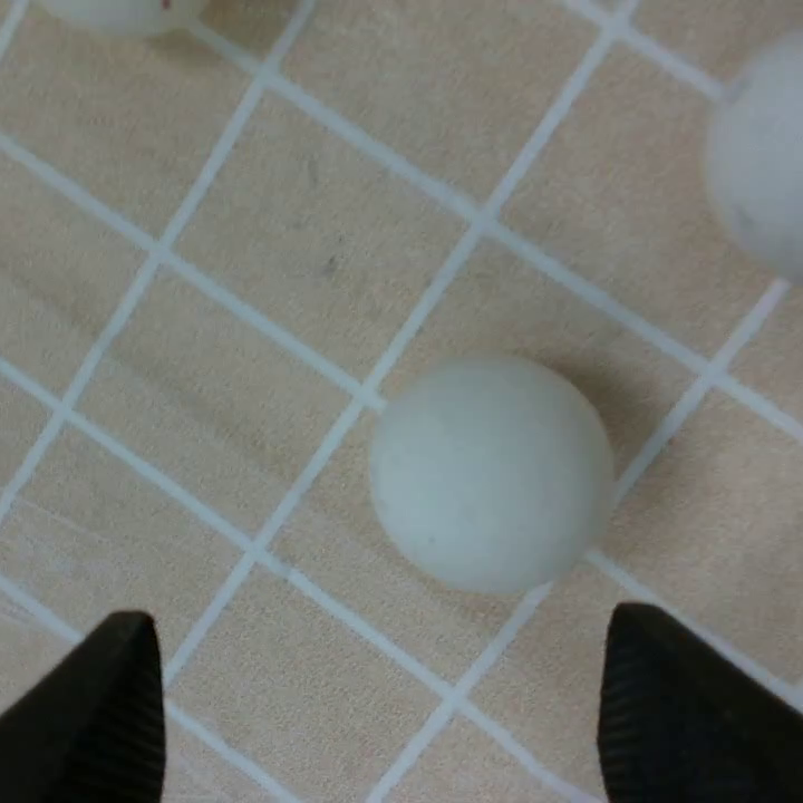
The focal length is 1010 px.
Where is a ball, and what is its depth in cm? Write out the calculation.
Position in the image: (492, 458)
Endpoints: (369, 475), (612, 475)
Apparent span = 612 − 369 = 243 px
Physical span ≈ 3.8 cm
Depth = focal length × physical span / apparent span = 1010 × 3.8 / 243 = 15.8 cm
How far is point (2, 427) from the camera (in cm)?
20.7
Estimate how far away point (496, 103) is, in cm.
17.9
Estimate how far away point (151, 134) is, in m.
0.192
